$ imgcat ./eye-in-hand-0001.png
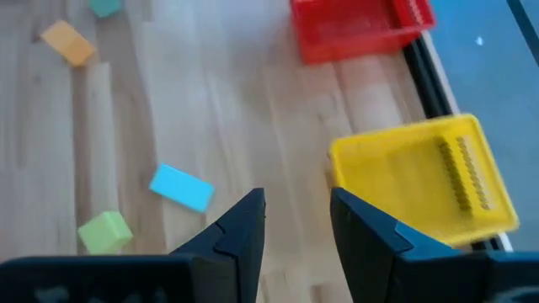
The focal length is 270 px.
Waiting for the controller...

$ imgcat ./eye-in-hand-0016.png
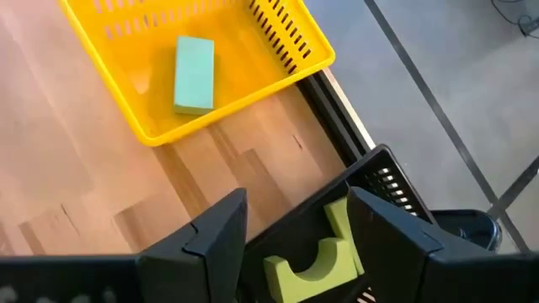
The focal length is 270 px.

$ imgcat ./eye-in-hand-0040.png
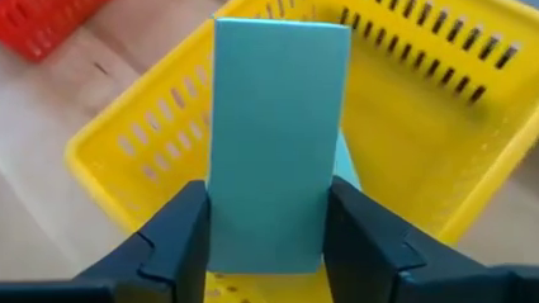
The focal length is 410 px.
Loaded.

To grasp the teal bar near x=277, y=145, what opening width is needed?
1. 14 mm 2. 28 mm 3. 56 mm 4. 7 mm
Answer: 2. 28 mm
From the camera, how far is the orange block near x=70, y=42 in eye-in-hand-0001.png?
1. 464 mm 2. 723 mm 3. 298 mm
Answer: 3. 298 mm
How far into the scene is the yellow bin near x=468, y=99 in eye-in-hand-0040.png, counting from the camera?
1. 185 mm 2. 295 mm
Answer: 1. 185 mm
